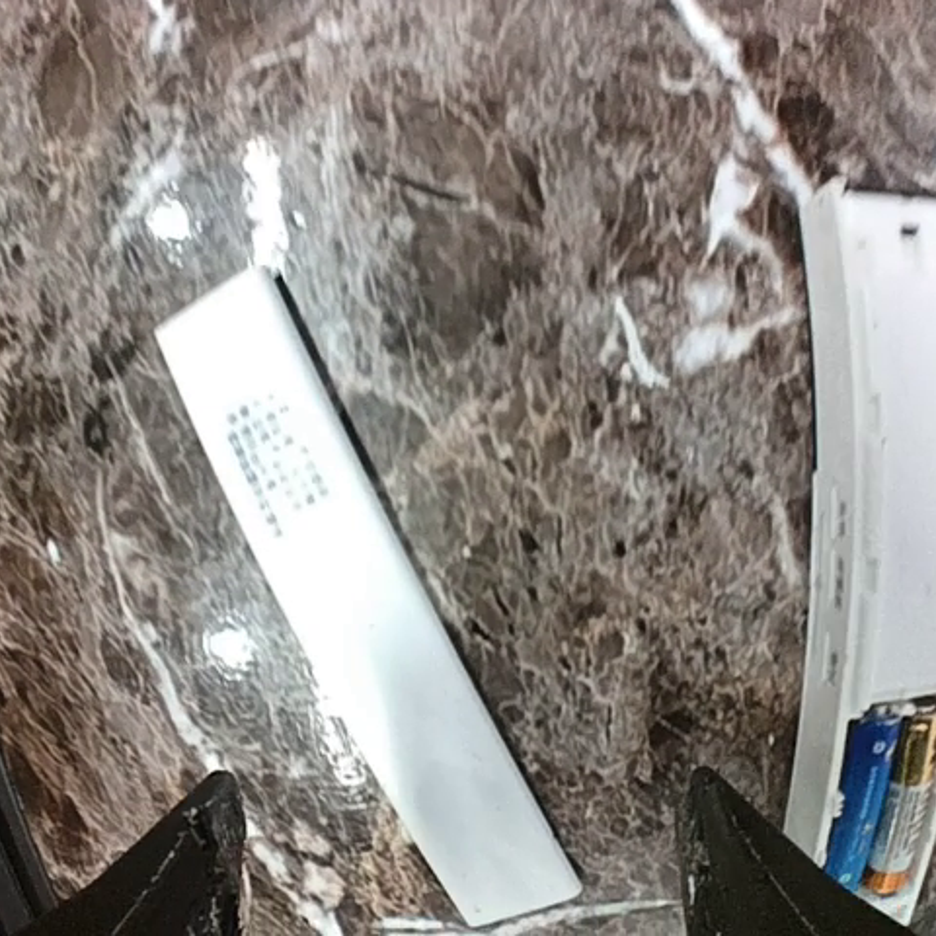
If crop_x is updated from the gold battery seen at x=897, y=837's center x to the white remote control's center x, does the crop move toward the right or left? left
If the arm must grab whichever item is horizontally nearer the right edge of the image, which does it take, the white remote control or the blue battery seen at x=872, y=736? the blue battery
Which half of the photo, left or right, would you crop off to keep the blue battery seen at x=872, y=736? left
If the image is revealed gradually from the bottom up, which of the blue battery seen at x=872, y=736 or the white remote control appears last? the white remote control
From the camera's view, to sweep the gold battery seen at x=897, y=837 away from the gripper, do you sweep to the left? no
